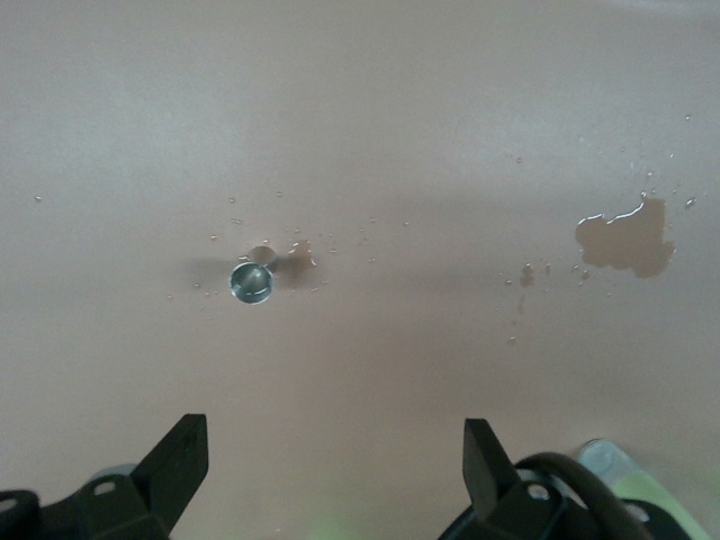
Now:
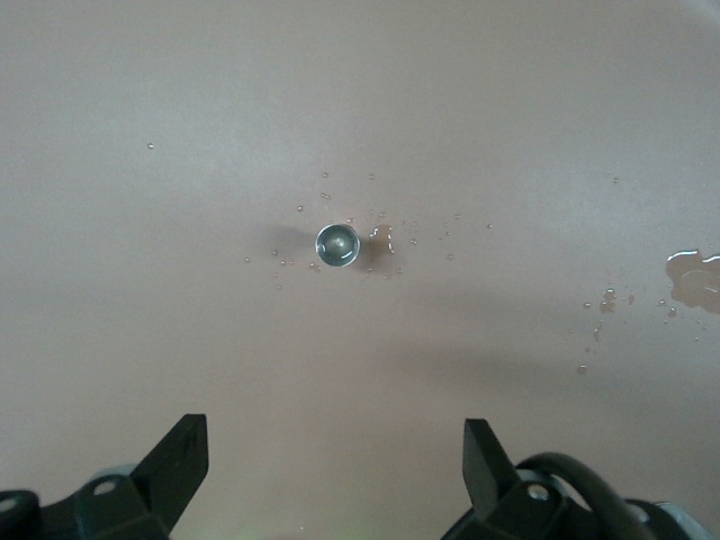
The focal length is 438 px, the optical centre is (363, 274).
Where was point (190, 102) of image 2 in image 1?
[70, 146]
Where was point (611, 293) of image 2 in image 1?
[528, 266]
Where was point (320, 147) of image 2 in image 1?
[220, 173]
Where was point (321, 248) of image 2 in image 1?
[236, 288]
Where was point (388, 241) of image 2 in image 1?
[309, 255]
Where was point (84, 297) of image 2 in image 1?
[5, 364]
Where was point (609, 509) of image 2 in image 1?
on the gripper
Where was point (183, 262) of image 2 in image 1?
[104, 311]
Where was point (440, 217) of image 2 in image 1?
[355, 223]
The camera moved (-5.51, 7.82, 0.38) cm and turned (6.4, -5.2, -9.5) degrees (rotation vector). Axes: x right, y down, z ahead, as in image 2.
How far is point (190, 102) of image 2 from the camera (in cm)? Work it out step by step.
In image 1: (70, 146)
Lens distortion: small
Corrected for the turn = (70, 146) rotated by (-6.4, 5.2, 9.5) degrees = (151, 163)
Disparity in y = 163 − 102 = 61 px
Pixels from centre = 163 − 274 = -111 px
Depth = (focal length × move down − pixels from centre × move ahead) ÷ disparity = (438 × 7.82 − (-111) × 0.38) ÷ 61 = (3425.16 − (-42.18)) ÷ 61 = 3467.34 ÷ 61 = 56.8 cm
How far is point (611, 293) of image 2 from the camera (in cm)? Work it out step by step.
In image 1: (528, 266)
Lens distortion: small
Corrected for the turn = (528, 266) rotated by (-6.4, 5.2, 9.5) degrees = (571, 348)
Disparity in y = 348 − 293 = 55 px
Pixels from centre = 348 − 274 = 74 px
Depth = (focal length × move down − pixels from centre × move ahead) ÷ disparity = (438 × 7.82 − 74 × 0.38) ÷ 55 = (3425.16 − 28.12) ÷ 55 = 3397.04 ÷ 55 = 61.8 cm
